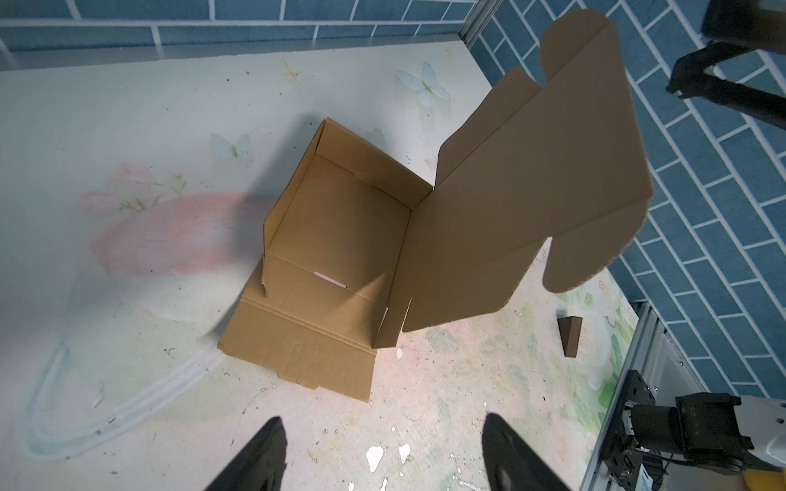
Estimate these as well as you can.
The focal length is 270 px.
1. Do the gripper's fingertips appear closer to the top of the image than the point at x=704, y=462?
yes
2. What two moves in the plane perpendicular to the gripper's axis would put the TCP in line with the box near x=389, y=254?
right: 0.6 centimeters and down: 6.0 centimeters
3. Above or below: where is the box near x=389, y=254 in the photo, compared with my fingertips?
above
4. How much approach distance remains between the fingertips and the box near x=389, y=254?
25.2 centimeters
